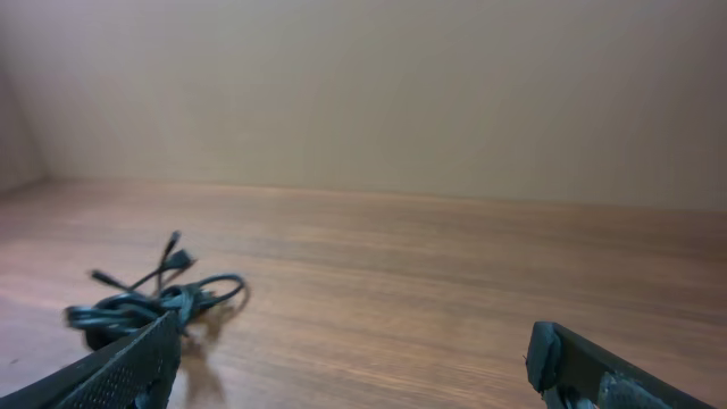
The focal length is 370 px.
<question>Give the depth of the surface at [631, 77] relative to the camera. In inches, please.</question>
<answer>It's roughly 18.9 inches from the lens.</answer>
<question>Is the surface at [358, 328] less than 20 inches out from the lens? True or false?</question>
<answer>True.</answer>
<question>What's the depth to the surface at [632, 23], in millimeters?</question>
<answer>Around 455 millimeters.</answer>
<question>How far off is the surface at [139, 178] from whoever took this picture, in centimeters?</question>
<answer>About 82.1 centimeters.</answer>
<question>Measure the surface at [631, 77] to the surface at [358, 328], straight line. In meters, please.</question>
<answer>Straight line: 0.475 meters.</answer>
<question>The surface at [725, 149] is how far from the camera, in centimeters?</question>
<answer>The surface at [725, 149] sits about 48.2 centimeters away.</answer>
